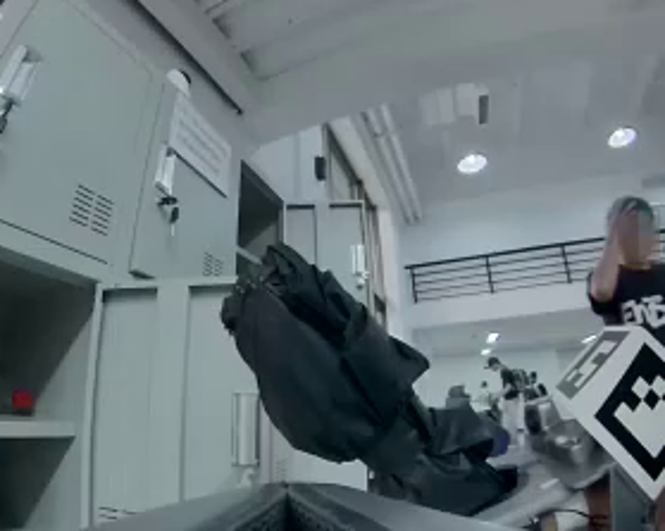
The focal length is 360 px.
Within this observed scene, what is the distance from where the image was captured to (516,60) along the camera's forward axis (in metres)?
1.572

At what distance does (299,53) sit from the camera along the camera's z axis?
182.7 cm

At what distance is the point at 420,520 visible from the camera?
78 mm

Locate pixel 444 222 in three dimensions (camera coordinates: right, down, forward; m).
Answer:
(1.957, -0.767, 6.330)

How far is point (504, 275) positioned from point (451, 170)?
1964 millimetres

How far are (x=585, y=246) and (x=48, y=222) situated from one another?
22.606 ft

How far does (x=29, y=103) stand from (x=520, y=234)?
652.1 centimetres

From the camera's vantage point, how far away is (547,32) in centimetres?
150.3

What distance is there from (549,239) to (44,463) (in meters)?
6.714

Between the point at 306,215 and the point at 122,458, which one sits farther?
the point at 306,215

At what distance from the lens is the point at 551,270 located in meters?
5.736

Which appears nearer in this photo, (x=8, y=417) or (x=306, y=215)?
(x=8, y=417)

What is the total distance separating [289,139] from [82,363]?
2.401 metres

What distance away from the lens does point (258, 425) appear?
414 millimetres

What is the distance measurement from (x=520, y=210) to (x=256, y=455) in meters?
6.573

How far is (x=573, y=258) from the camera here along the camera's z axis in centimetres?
562.5

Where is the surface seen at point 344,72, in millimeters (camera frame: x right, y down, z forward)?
(78, -1000, 1803)

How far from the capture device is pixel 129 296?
0.468m

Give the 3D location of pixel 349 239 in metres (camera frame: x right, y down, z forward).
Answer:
(0.051, -0.081, 1.114)

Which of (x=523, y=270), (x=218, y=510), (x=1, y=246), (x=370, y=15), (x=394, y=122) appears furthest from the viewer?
(x=523, y=270)

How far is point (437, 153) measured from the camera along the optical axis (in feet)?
17.264

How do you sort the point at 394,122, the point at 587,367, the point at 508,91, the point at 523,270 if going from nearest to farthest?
1. the point at 587,367
2. the point at 508,91
3. the point at 394,122
4. the point at 523,270

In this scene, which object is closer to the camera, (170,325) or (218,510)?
(218,510)
